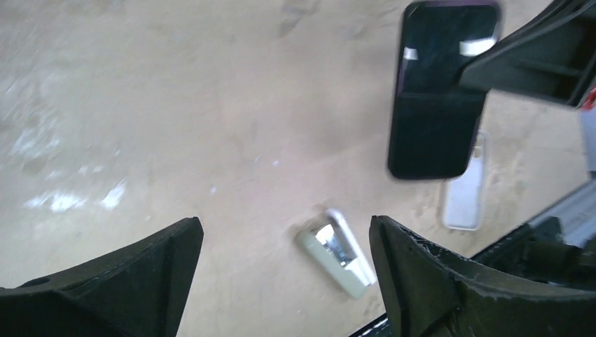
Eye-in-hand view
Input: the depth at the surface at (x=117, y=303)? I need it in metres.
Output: 0.081 metres
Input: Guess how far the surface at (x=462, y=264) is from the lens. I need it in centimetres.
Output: 8.5 centimetres
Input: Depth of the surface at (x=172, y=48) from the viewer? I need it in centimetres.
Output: 28.6 centimetres
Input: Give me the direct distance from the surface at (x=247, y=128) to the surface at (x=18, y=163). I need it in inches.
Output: 7.5 inches
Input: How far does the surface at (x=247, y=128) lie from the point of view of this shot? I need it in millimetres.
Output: 316 millimetres
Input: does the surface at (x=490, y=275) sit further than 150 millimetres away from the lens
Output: no
